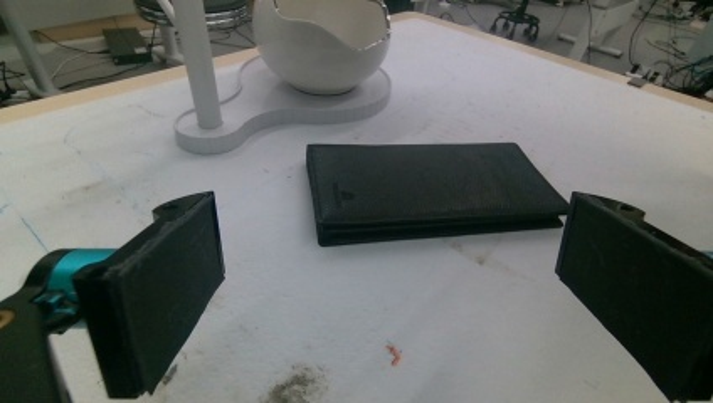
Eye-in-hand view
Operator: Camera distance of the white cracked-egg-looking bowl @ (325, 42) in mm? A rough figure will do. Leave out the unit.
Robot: 312
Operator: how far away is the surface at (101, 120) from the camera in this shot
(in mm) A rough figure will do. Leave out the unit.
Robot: 325
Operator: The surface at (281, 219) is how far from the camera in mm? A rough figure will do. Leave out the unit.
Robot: 254
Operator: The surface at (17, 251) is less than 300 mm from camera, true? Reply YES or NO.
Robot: YES
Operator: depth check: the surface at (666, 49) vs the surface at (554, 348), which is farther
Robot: surface at (666, 49)
